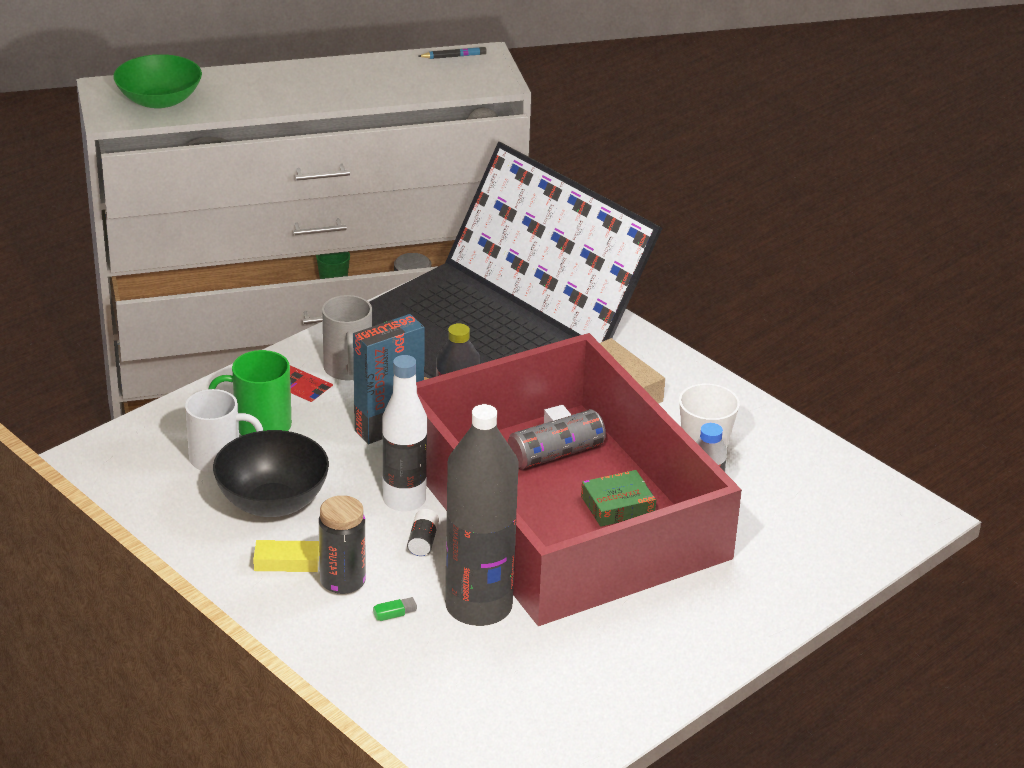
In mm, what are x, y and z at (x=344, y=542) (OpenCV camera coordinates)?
(-214, 203, 2745)

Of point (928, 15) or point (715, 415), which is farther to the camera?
point (928, 15)

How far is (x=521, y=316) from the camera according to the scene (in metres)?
3.315

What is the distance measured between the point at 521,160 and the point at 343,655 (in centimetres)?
97.8

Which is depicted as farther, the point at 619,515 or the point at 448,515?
the point at 619,515

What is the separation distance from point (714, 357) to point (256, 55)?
1712 mm

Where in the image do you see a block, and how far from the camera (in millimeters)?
[286, 556], 2829 millimeters

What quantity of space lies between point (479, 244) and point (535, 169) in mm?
152

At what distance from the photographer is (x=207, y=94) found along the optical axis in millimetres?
4075

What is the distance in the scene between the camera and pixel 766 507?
297.5cm

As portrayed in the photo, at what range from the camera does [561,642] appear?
8.997 feet

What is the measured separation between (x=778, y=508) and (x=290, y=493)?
675 millimetres

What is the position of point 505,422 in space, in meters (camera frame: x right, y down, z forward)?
(-0.009, 0.055, 3.092)

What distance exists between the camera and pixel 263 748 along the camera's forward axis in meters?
2.496

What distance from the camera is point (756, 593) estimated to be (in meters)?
2.830

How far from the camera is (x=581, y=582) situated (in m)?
2.759

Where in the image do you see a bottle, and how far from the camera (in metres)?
(481, 523), 2.661 metres

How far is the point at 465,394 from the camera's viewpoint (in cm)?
302.4

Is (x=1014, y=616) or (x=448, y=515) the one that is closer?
(x=448, y=515)
